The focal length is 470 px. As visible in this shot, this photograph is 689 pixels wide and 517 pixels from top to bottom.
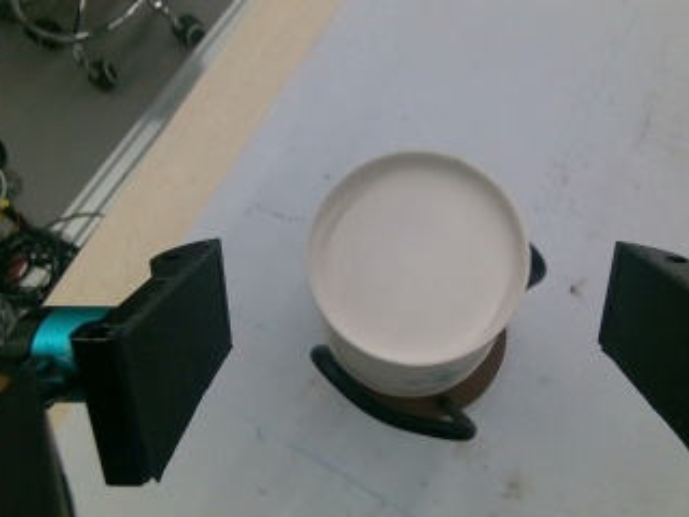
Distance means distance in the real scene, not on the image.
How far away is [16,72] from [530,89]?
4.244 ft

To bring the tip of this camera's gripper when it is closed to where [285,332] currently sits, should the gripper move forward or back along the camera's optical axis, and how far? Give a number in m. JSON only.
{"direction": "forward", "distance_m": 0.193}

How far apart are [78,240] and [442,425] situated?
1082mm

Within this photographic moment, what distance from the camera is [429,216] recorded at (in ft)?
0.38

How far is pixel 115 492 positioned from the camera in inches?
11.57

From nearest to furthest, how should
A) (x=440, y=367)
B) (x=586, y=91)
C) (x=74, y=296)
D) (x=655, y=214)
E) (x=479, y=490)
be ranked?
(x=440, y=367), (x=479, y=490), (x=655, y=214), (x=586, y=91), (x=74, y=296)

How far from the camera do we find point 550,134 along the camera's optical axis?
318mm

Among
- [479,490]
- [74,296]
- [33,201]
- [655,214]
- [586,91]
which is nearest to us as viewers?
[479,490]

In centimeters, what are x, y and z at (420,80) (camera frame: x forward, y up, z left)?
(33.7, 12.9, -5.6)

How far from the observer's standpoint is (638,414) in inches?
10.67

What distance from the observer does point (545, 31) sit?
0.34m

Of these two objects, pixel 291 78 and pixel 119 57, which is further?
pixel 119 57

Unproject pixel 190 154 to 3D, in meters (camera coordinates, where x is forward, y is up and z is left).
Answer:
(0.364, 0.080, 0.117)

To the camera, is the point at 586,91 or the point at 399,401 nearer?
the point at 399,401

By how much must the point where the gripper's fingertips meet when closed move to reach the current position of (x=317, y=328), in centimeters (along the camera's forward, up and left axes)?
(19.1, -3.8, 3.3)

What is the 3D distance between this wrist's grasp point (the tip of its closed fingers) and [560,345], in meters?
0.21

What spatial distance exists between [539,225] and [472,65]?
12.8 centimetres

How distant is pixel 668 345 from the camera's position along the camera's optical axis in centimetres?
8.0

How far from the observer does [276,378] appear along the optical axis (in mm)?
299

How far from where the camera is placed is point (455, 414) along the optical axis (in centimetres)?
22.0

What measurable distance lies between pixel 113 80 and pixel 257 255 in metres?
1.02

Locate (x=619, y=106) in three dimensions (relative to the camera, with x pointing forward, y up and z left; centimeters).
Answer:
(31.7, 10.7, -19.4)

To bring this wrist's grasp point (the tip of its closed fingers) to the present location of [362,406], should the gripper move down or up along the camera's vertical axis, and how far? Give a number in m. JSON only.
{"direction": "down", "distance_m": 0.045}

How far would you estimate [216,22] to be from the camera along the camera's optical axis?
1146mm

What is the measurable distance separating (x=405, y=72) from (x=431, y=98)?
0.03m

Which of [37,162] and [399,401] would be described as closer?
[399,401]

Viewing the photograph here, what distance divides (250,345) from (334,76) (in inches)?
7.92
